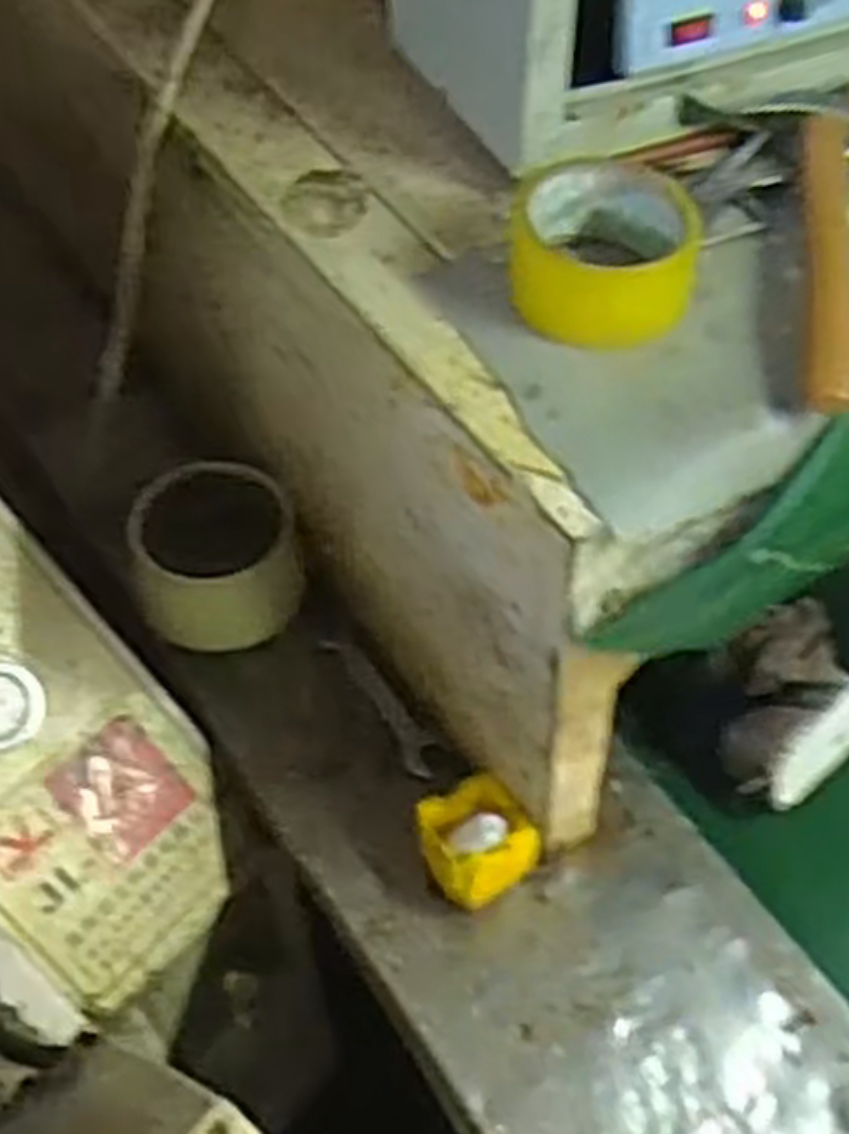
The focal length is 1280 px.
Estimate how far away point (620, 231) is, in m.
0.642
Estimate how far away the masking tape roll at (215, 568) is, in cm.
90.7
